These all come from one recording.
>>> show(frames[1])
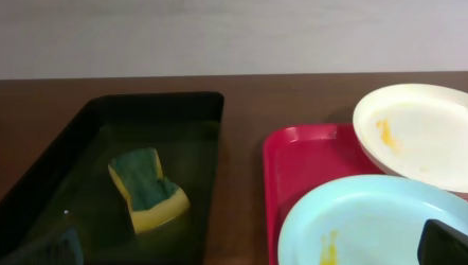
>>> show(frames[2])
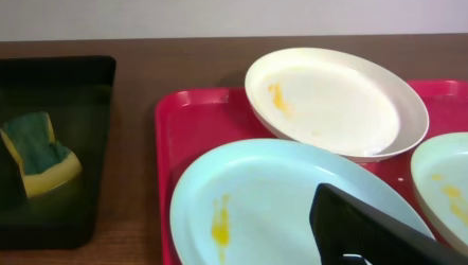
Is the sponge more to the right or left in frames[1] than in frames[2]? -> Right
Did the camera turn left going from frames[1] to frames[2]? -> No
